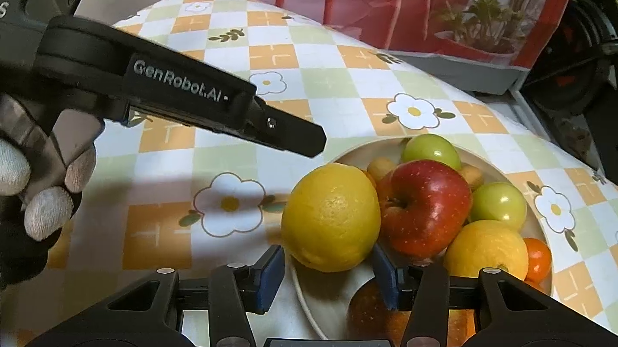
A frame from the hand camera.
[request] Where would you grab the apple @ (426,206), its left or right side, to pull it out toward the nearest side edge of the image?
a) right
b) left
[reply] a) right
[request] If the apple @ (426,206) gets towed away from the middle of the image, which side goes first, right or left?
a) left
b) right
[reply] b) right
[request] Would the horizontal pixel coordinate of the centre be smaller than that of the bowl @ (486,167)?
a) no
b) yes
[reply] b) yes
